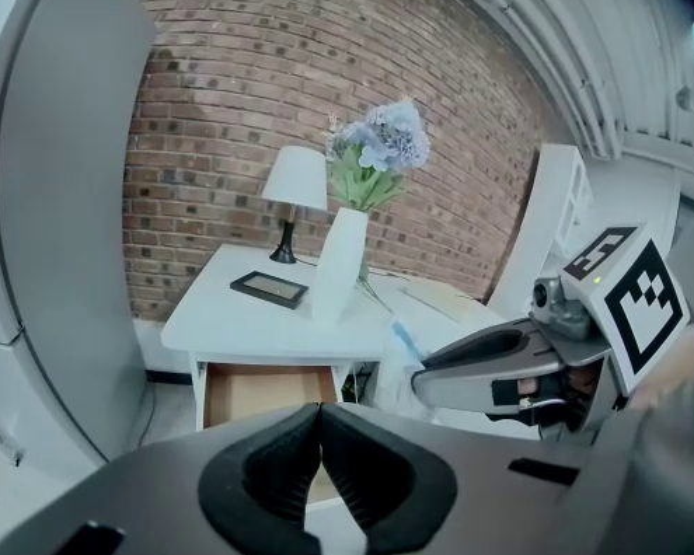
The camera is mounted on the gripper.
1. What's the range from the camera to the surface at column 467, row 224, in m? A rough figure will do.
1.22 metres or so.
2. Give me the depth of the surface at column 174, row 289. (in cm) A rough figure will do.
70 centimetres from the camera.
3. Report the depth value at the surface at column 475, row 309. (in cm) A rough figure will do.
The surface at column 475, row 309 sits about 91 centimetres away.
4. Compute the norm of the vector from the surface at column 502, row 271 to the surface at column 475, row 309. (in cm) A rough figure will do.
Around 90 centimetres.
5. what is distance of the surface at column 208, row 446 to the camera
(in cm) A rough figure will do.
Depth: 5 centimetres.
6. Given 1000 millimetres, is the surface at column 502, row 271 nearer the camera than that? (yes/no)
No.
